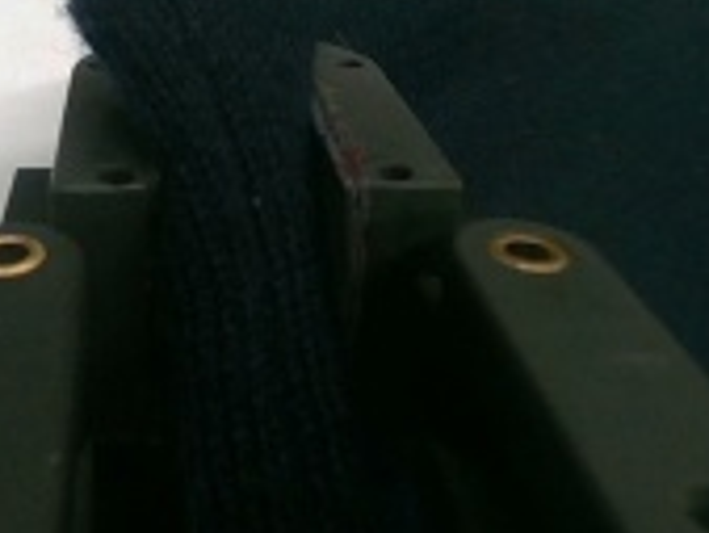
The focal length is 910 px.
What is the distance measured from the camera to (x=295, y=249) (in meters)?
0.091

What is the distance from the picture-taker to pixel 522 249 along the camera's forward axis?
0.085 meters

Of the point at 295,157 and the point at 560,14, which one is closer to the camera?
the point at 295,157

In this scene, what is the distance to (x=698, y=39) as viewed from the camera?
188mm

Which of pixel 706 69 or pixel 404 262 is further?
pixel 706 69

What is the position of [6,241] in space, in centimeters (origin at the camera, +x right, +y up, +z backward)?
(-3.0, 0.2, -7.5)

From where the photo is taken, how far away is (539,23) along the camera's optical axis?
17.6 cm

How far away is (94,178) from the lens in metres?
0.084

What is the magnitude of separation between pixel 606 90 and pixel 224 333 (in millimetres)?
110

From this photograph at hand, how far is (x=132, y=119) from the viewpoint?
0.316 feet

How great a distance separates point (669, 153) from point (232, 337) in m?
0.107

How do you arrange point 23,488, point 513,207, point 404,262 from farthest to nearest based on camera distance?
1. point 513,207
2. point 404,262
3. point 23,488

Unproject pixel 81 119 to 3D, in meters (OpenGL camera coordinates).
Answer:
(-0.030, 0.016, -0.095)

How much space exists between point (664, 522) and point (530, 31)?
0.131 m

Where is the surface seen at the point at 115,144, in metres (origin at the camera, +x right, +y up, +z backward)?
(-0.025, 0.013, -0.091)

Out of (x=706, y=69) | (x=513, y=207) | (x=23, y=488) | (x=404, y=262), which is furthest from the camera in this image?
(x=706, y=69)

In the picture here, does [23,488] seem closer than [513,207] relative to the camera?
Yes

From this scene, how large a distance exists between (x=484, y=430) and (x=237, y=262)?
28 mm

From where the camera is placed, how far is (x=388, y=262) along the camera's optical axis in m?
0.088

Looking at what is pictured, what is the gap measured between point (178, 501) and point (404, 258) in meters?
0.031

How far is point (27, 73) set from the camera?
14.0 centimetres

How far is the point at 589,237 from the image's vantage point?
0.148 m
